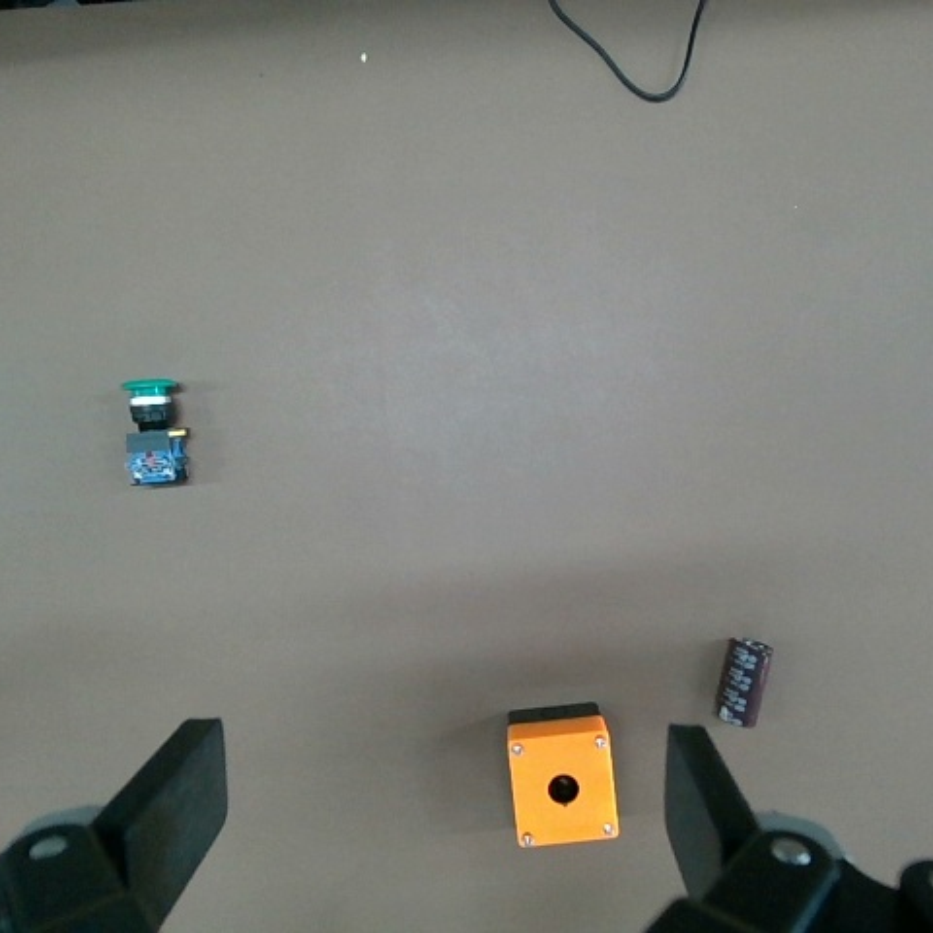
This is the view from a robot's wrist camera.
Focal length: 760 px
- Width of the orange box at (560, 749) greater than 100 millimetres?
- No.
